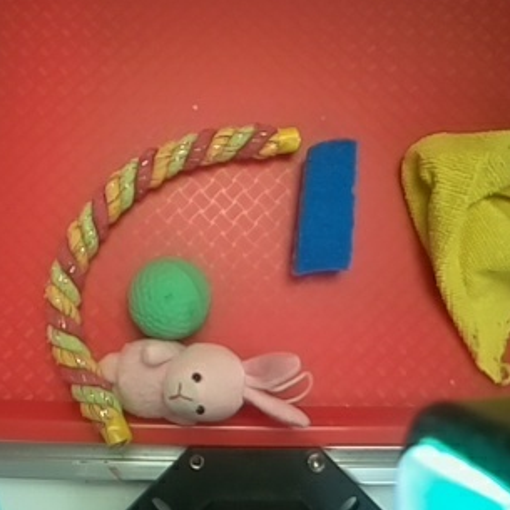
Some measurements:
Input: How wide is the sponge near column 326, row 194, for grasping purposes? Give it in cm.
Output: ~2.8 centimetres
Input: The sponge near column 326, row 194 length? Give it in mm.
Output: ~68 millimetres
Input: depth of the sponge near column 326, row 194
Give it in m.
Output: ~0.283 metres
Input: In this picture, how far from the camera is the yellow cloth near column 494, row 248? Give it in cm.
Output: ~28.0 centimetres
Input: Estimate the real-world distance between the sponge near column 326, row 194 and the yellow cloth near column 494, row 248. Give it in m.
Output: ~0.091 metres
